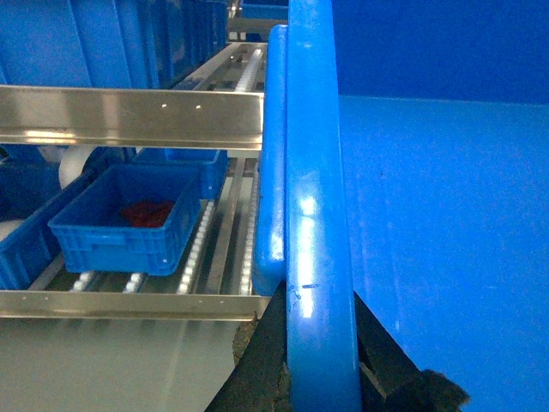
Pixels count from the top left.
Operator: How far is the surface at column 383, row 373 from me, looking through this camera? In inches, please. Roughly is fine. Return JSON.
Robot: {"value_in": 3}
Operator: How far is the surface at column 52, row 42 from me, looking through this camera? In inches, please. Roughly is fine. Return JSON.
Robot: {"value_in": 20}
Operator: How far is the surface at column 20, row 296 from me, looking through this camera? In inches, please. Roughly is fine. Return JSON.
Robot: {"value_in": 36}
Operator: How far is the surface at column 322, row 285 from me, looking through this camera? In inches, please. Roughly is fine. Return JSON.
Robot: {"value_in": 3}
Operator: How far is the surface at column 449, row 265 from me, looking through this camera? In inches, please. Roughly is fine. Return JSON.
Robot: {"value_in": 10}
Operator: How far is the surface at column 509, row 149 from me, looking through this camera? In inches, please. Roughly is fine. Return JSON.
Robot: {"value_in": 11}
